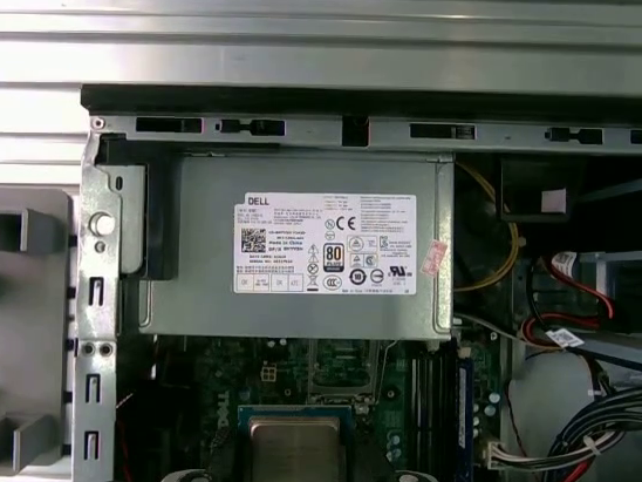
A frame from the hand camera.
Would the robot find the grey power supply narrow enough for its fingers, which open to 4 cm?
No.
In the frame, which way do you look from the grey power supply to find the green motherboard near (280, 377): down or up?
Down.
in terms of distance from the camera, is the cpu farther or closer than the green motherboard near (280, 377)?
Closer.
